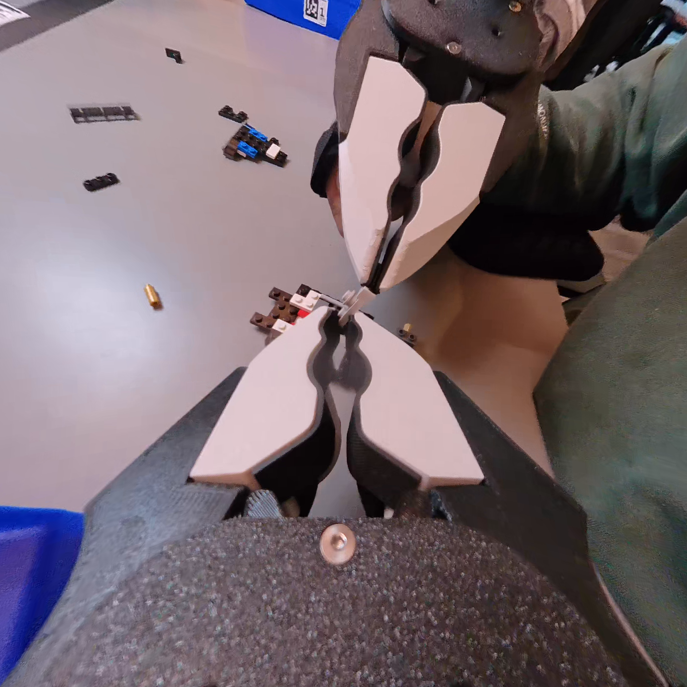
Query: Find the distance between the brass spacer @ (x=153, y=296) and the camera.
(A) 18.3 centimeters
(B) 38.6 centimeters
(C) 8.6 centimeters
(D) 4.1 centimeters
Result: A
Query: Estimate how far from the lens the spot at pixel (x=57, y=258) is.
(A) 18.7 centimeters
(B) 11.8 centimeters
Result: A
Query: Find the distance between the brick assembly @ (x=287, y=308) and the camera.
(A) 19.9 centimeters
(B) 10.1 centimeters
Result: A
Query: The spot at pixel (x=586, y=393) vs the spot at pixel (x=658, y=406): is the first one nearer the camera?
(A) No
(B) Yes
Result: A
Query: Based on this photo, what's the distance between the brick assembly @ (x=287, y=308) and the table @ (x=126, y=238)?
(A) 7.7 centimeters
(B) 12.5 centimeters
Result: B
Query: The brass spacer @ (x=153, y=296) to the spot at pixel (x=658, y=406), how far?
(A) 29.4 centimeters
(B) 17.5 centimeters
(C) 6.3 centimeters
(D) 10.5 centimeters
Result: A
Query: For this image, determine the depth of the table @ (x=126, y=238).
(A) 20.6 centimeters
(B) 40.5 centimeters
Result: A
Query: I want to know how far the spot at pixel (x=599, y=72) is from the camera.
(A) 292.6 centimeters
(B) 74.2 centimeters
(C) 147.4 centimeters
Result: B
